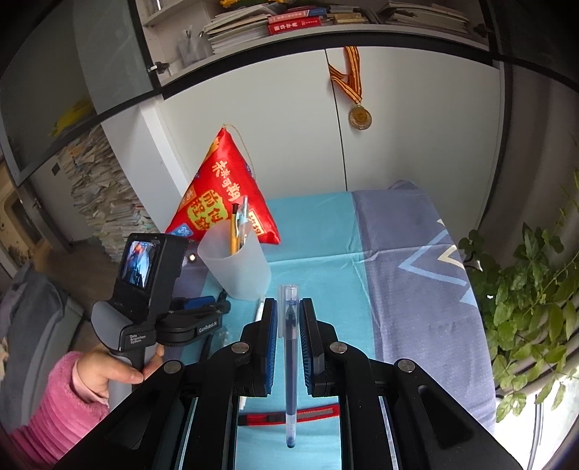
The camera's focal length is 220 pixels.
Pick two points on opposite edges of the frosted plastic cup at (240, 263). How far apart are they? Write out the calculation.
Real span ≈ 11.6 cm
Opposite edges: (213, 226), (264, 294)
Span in the image = √((264 - 213)² + (294 - 226)²) = 85 px
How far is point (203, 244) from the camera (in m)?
0.27
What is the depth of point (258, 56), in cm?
41.4
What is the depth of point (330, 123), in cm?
51.9
